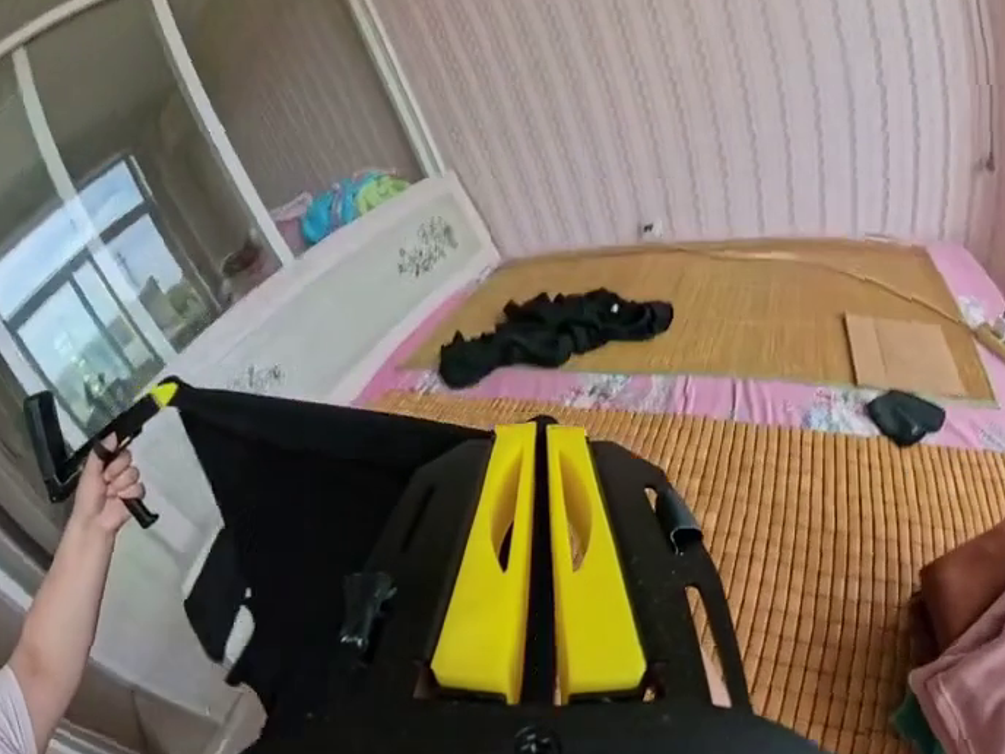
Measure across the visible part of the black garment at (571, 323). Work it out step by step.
True span ≈ 82.6 cm
Edges: (438, 360), (656, 301)
Span in pixels = sqrt((656 - 438)^2 + (360 - 301)^2) = 226 px
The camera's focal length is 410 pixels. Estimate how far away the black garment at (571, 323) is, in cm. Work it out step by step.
Depth = focal length * true span / span in pixels = 410 * 82.6 / 226 = 149.8 cm
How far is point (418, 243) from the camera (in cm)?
182.1
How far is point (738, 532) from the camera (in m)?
0.741
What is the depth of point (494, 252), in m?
2.224
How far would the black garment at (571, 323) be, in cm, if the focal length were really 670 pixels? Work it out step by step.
Depth = focal length * true span / span in pixels = 670 * 82.6 / 226 = 244.9 cm
